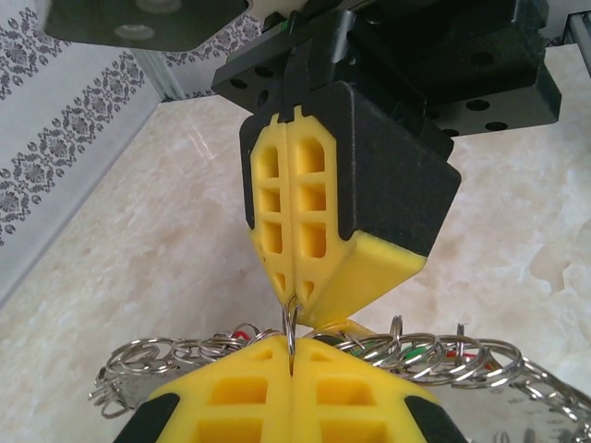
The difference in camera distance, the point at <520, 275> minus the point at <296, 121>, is 202 millimeters.
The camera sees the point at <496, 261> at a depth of 319 millimeters.
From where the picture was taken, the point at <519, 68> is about 99 millimeters away.
